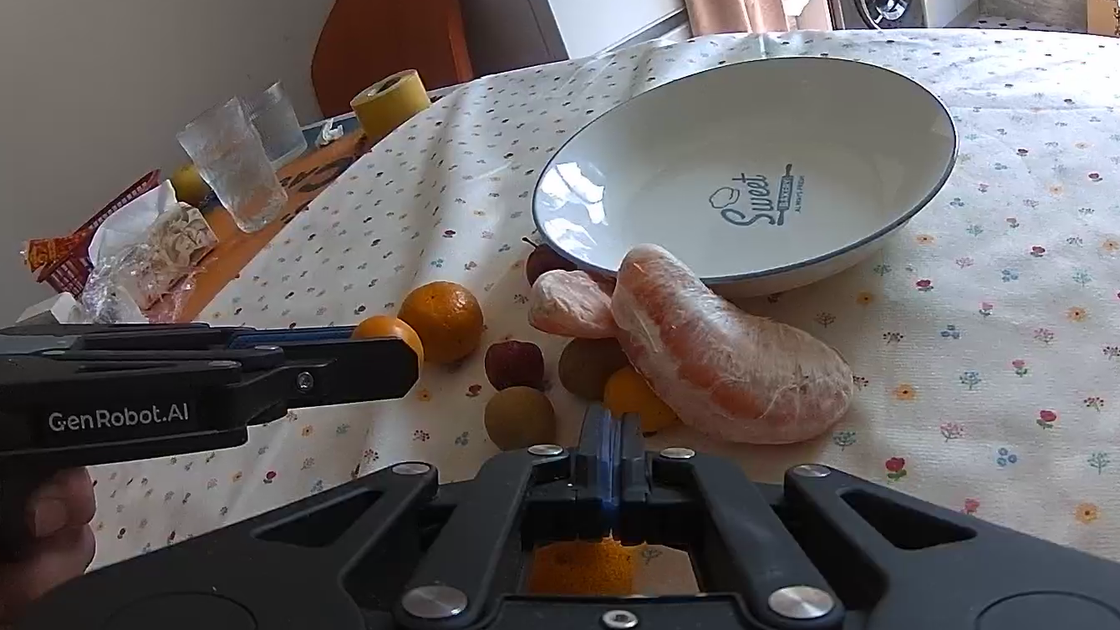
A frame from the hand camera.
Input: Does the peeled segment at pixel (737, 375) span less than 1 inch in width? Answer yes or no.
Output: no
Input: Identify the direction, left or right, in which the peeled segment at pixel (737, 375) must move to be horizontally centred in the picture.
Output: left
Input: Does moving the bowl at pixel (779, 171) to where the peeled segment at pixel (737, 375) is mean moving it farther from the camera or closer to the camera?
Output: closer
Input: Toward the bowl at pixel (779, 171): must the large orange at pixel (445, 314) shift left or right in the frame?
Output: right
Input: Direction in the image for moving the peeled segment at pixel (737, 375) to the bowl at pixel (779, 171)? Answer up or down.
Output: up
